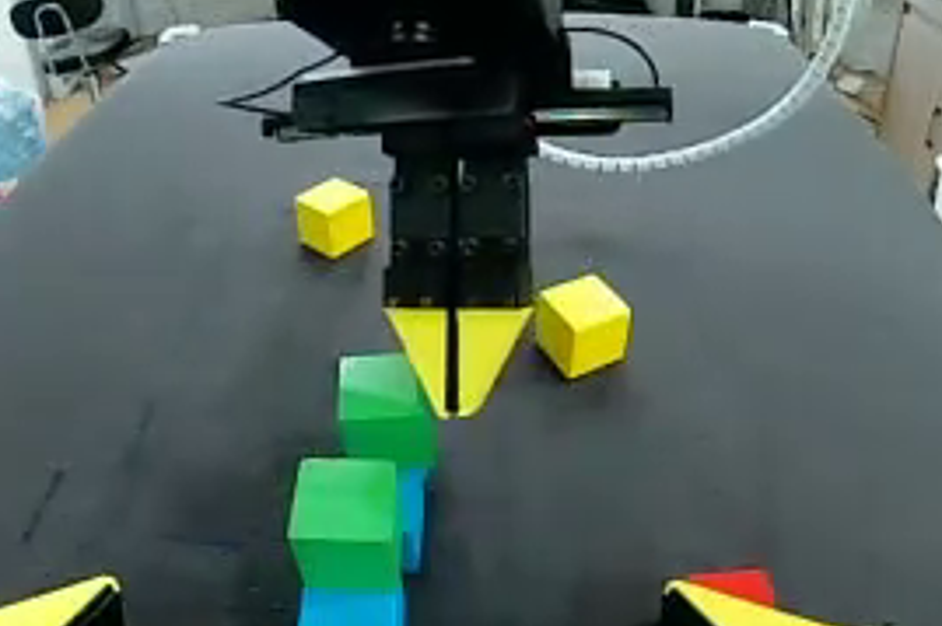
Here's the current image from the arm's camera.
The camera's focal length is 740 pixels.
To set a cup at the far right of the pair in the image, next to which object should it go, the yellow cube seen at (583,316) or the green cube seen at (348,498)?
The yellow cube
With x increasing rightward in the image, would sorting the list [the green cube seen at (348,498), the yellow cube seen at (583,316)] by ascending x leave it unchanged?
Yes
